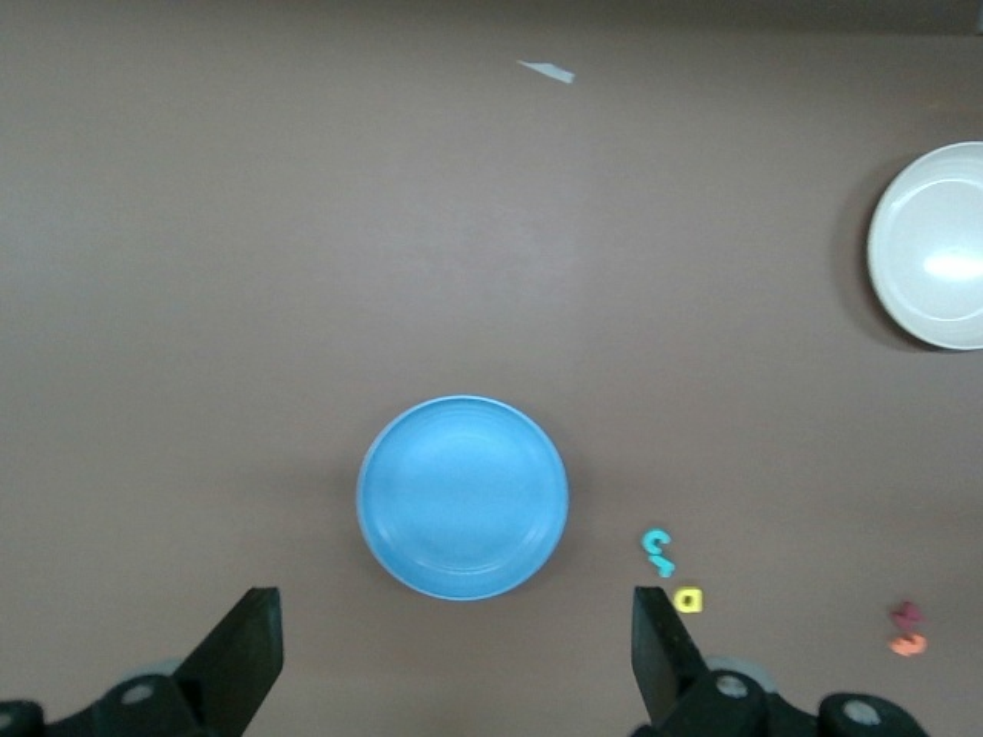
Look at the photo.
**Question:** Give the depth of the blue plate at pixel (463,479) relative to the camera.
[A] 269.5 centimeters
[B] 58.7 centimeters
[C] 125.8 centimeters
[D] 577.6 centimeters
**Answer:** [B] 58.7 centimeters

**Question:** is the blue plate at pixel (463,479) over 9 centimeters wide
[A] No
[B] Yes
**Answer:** [B] Yes

